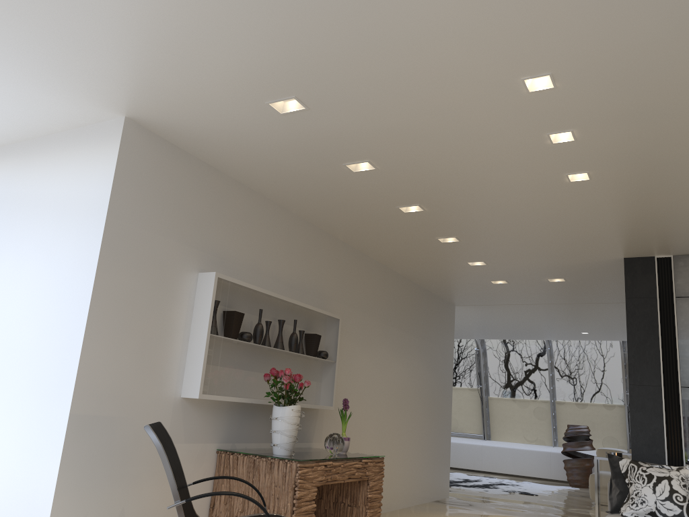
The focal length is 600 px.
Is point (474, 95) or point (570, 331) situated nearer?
point (474, 95)

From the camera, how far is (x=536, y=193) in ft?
15.6

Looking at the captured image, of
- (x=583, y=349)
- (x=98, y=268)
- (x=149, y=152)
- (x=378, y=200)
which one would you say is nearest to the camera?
(x=98, y=268)

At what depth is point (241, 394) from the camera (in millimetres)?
4620

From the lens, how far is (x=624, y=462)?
5282 millimetres

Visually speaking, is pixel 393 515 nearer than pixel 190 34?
No

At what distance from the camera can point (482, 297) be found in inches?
346

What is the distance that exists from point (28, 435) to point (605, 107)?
394 centimetres

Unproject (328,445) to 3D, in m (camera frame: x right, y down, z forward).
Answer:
(-0.13, 1.56, 4.98)

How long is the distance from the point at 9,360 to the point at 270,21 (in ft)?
9.17

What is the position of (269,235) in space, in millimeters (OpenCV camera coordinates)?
(-671, -208, 5337)

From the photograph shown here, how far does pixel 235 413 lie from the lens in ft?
15.8

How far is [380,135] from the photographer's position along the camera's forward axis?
13.0 ft

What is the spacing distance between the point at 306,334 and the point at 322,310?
362 millimetres

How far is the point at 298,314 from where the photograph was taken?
5.37 meters

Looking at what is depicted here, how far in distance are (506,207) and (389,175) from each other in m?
1.17

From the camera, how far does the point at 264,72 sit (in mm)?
3334

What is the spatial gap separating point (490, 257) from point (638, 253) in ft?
4.85

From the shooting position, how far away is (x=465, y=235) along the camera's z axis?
5969 millimetres

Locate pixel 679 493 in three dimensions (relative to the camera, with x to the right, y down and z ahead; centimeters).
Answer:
(272, 191, 484)

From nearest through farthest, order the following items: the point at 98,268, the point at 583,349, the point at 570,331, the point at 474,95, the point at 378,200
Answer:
the point at 474,95 → the point at 98,268 → the point at 378,200 → the point at 570,331 → the point at 583,349

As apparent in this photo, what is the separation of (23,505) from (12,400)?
0.67 meters
